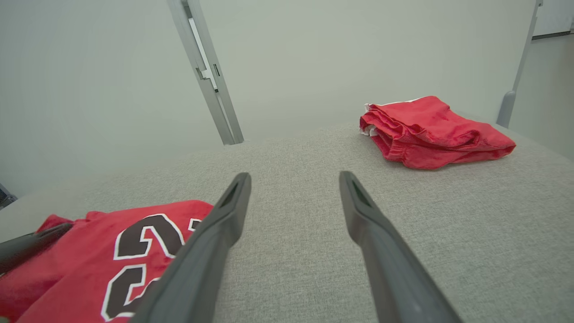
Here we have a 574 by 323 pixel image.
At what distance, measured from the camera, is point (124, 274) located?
17.0cm

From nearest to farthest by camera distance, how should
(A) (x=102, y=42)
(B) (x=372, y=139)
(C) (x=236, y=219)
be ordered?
(C) (x=236, y=219), (B) (x=372, y=139), (A) (x=102, y=42)

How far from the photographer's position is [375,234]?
7.3cm

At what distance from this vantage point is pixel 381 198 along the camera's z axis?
0.250m

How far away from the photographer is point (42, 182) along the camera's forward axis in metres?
0.862

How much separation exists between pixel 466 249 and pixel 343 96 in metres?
0.612

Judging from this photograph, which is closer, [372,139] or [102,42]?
[372,139]

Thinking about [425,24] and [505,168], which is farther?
[425,24]

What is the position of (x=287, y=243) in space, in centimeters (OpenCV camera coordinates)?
(0.3, 8.5, 22.4)

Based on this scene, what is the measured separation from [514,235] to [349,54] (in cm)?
61.0

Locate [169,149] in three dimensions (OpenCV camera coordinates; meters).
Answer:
(-0.422, -0.039, 0.807)

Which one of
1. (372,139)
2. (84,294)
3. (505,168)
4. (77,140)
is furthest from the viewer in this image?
(77,140)

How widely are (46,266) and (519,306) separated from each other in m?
0.388

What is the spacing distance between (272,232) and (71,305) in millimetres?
174

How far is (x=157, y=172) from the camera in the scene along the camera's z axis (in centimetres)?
42.1

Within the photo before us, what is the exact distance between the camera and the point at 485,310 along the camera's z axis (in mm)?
150

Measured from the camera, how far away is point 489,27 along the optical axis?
62.6cm

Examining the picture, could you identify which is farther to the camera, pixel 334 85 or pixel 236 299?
pixel 334 85

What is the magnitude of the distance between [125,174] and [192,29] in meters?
0.442

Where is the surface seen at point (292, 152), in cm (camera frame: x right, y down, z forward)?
(1.2, -1.3, 37.6)

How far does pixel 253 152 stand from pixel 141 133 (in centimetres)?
58.4

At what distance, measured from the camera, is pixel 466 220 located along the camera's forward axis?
209mm

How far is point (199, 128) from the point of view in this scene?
2.518 ft
